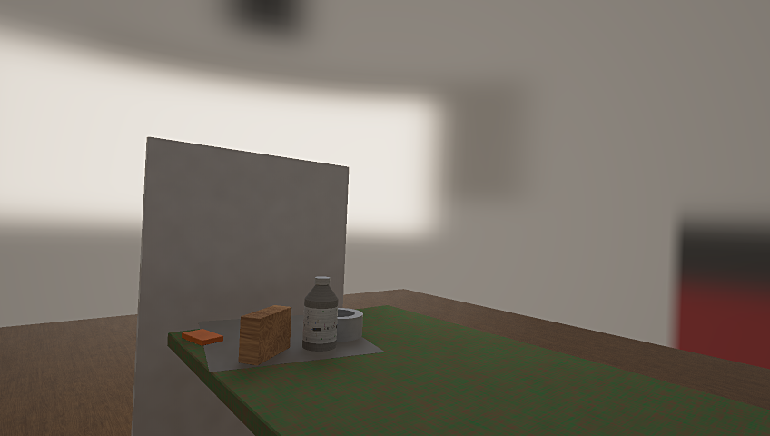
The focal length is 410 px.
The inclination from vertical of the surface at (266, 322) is 1 deg.
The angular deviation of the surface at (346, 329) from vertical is 0 deg.
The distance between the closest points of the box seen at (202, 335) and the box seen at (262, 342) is 0.10 m.
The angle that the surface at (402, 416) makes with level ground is 0 deg.
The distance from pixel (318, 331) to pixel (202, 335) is 0.24 m.
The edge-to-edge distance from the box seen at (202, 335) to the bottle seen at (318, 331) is 0.16 m.
